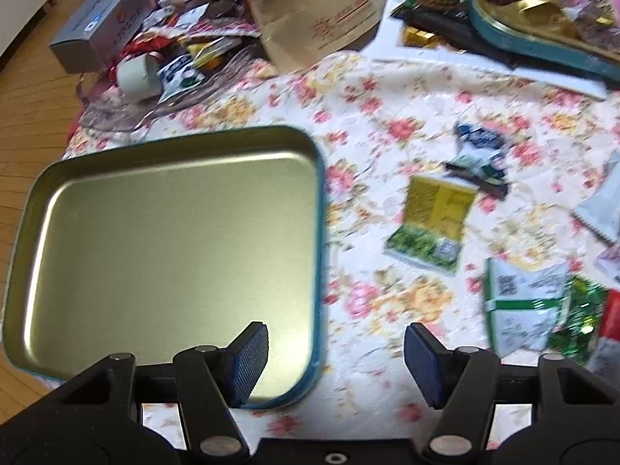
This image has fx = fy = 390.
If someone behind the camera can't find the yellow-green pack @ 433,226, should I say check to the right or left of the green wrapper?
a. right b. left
b
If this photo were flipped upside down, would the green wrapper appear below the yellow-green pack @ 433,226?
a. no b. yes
a
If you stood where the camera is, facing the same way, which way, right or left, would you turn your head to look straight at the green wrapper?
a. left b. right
b
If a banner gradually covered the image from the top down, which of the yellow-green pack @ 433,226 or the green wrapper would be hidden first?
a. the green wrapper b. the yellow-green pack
b
